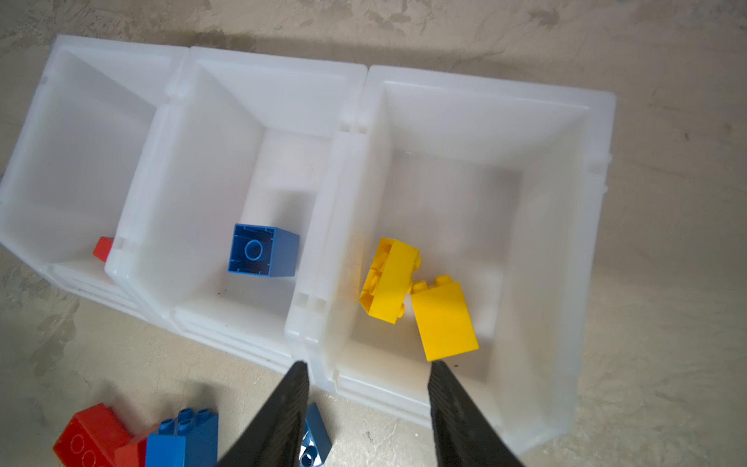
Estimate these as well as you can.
Gripper's trailing side when heading for the blue lego at pixel 265,247, camera view: right or left?
right

If y increases upward from the bottom of the image, is the y of the yellow brick at pixel 439,305 minus the y of the blue brick at pixel 315,443 positive or negative?
positive

If you numbered the blue lego at pixel 265,247 and the yellow brick at pixel 439,305 from right to left, which would get number 1: the blue lego at pixel 265,247 or the yellow brick at pixel 439,305?
the yellow brick

With x increasing to the right across the image, is the x-coordinate of the yellow brick at pixel 439,305 greater than that of the blue brick at pixel 315,443?
yes

